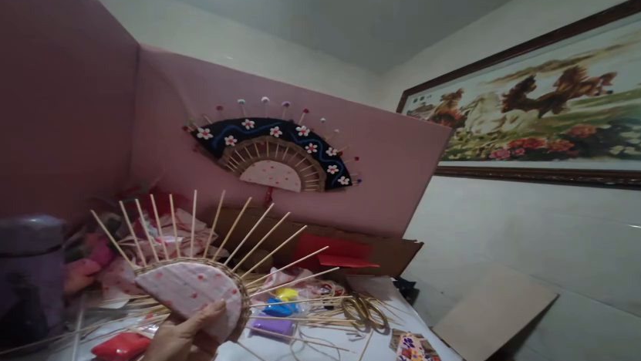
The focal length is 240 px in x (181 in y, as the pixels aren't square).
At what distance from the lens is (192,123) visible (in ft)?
1.783

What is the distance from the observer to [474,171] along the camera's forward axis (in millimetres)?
1631

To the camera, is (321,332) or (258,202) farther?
(258,202)

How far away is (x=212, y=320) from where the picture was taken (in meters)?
0.228

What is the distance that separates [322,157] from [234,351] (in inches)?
21.35

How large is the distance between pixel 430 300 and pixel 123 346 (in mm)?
1792

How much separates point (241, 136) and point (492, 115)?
5.517 ft

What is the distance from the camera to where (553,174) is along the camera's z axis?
4.290 ft

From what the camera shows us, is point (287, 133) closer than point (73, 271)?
No

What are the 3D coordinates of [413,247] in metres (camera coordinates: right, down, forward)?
(0.287, 0.278, 0.735)

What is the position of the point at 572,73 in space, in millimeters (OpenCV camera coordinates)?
(1167, -633, 1408)

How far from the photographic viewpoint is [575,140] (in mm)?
1286

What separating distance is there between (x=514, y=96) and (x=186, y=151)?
179.7 cm

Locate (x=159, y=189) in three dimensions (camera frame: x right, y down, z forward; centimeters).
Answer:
(-39.2, 2.8, 56.2)

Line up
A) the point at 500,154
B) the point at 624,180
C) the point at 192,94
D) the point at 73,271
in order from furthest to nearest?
the point at 500,154 → the point at 624,180 → the point at 192,94 → the point at 73,271

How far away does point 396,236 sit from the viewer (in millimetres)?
707

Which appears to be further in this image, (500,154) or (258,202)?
(500,154)

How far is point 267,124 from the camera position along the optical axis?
58.3 cm

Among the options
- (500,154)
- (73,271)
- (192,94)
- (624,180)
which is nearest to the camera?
(73,271)

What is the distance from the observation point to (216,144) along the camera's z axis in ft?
1.832

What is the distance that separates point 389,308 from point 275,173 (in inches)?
20.21

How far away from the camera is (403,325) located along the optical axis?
0.454 metres

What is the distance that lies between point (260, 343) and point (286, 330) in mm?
48
